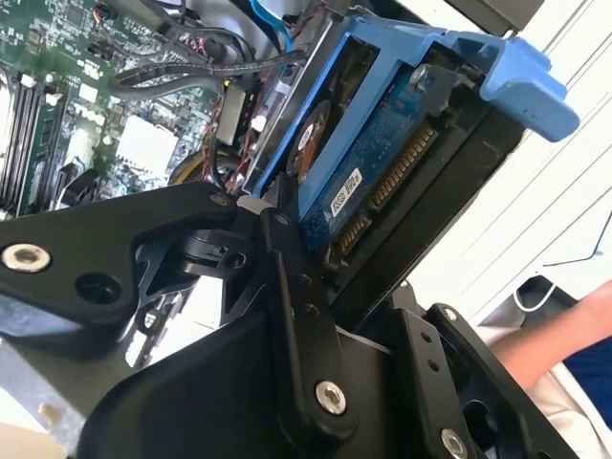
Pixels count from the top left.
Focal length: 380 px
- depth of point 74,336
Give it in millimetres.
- Point 74,336 sits about 63 millimetres away.
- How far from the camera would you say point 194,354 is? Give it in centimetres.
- I'd estimate 6.9 centimetres.
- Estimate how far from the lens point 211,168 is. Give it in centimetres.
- 28.1 centimetres or so.
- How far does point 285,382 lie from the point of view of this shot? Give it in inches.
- Its depth is about 2.6 inches.
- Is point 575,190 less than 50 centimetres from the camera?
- Yes
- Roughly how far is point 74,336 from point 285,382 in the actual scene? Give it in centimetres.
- Around 3.7 centimetres, point to point.
